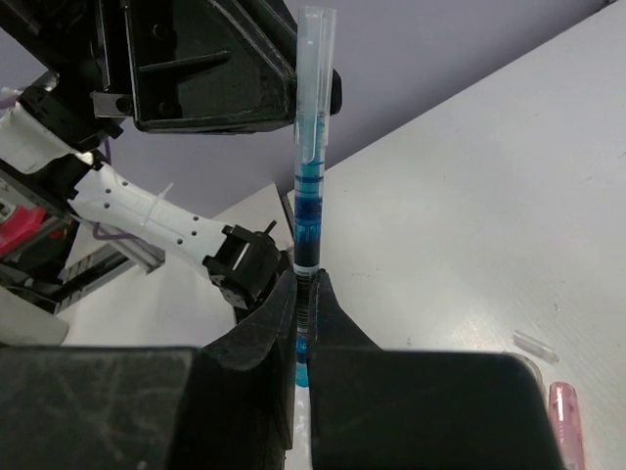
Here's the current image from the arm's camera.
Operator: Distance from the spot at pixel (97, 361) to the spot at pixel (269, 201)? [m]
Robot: ~0.716 m
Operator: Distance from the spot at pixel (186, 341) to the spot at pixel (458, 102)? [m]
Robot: ~0.619 m
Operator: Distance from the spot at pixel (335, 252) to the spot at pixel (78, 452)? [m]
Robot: ~0.566 m
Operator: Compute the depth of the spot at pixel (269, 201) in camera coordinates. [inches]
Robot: ~29.2 in
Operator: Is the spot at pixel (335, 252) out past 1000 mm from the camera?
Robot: No
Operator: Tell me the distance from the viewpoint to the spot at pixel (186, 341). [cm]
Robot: ~61.2 cm
